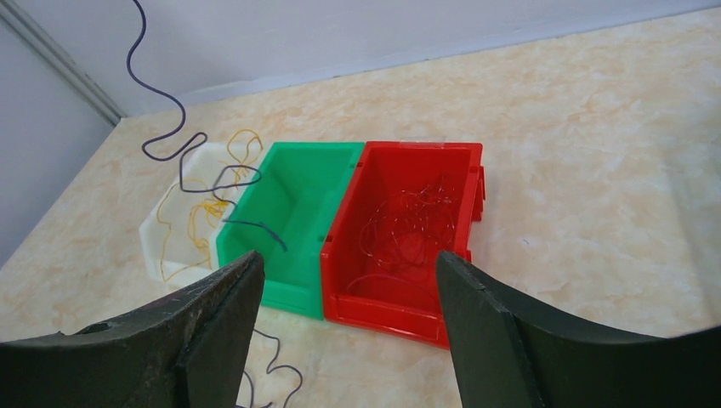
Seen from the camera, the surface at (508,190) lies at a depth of 0.396 m.
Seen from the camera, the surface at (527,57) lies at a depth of 0.524 m.
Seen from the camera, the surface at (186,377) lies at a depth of 0.080 m.
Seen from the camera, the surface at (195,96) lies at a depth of 0.761 m.
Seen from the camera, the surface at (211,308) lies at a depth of 0.095 m.
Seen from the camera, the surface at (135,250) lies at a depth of 0.523 m.
